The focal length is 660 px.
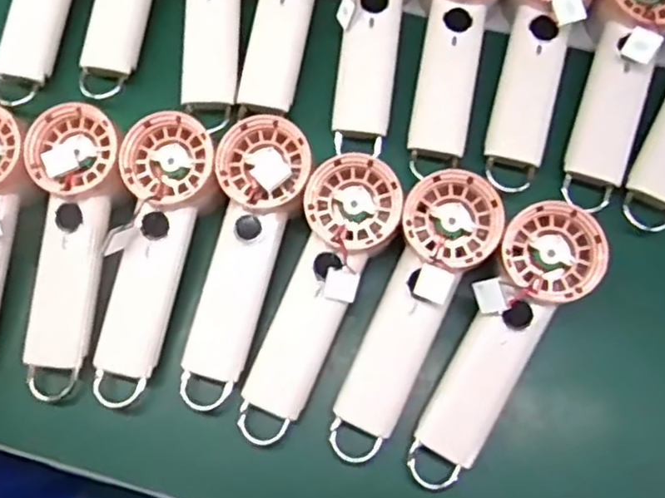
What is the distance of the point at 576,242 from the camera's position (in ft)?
1.372

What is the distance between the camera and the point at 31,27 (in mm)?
502

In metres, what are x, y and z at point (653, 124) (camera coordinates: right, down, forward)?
(0.229, -0.090, 0.467)

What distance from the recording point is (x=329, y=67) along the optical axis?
49.3 centimetres

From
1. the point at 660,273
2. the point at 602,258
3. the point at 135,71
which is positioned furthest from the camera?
the point at 135,71

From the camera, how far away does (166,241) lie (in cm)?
44.5

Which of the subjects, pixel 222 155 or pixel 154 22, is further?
pixel 154 22

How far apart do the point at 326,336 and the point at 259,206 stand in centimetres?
9.8

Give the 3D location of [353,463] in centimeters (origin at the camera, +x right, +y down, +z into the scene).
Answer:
(1.3, 13.5, 42.5)

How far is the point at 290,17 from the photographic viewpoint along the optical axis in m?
0.490

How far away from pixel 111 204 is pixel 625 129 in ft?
1.203

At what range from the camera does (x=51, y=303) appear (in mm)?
443

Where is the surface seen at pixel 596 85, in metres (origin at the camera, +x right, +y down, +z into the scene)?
(0.192, -0.120, 0.476)

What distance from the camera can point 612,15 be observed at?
467mm

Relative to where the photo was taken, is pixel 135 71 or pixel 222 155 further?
pixel 135 71

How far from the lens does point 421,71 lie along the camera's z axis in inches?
19.16

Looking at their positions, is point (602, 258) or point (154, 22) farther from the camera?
point (154, 22)

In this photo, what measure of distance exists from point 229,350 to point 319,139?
0.169m

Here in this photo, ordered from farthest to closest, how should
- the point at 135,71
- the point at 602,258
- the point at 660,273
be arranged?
the point at 135,71 > the point at 660,273 > the point at 602,258

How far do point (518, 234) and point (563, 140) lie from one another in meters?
0.099

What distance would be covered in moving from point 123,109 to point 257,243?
6.80 inches

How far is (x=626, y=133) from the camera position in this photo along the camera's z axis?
468 millimetres

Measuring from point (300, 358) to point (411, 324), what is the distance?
7.7 centimetres
